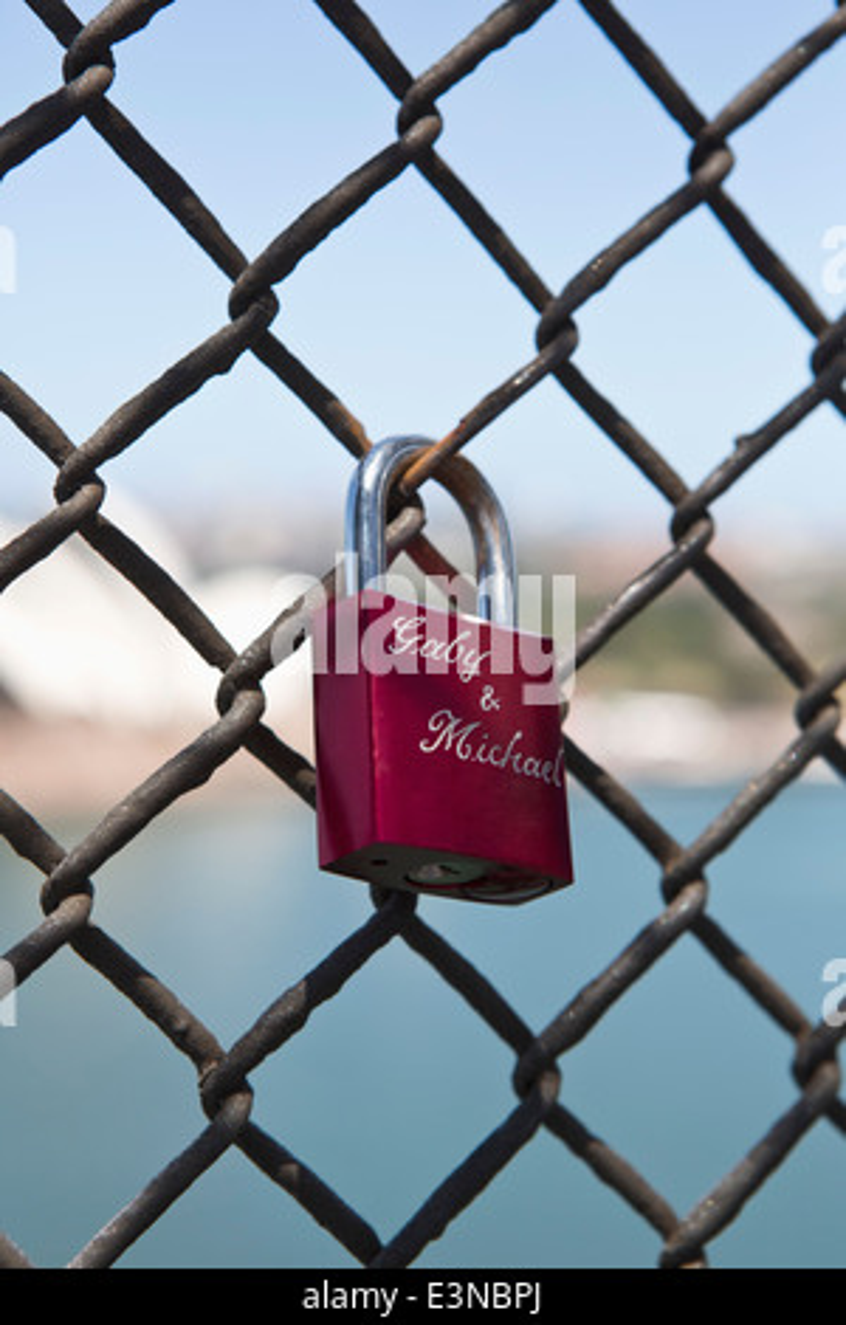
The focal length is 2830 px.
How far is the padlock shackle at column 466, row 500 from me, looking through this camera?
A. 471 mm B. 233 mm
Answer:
A. 471 mm
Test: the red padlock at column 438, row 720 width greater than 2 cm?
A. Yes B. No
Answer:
A. Yes
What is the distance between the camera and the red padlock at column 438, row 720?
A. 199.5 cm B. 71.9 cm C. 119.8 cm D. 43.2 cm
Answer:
D. 43.2 cm
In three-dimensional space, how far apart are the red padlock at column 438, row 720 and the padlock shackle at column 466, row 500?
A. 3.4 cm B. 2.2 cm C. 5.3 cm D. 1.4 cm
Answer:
C. 5.3 cm
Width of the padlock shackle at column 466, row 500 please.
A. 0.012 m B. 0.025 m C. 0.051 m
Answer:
B. 0.025 m
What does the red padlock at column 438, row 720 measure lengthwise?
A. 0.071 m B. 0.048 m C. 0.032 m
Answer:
A. 0.071 m
